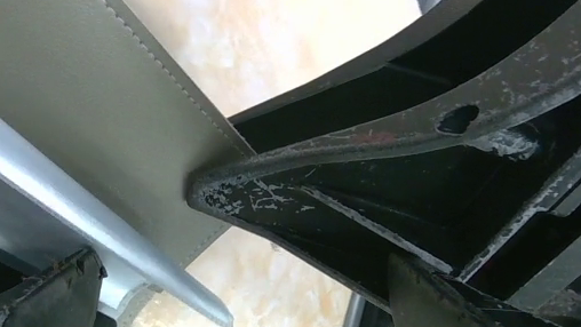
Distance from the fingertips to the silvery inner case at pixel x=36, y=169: 7 centimetres.
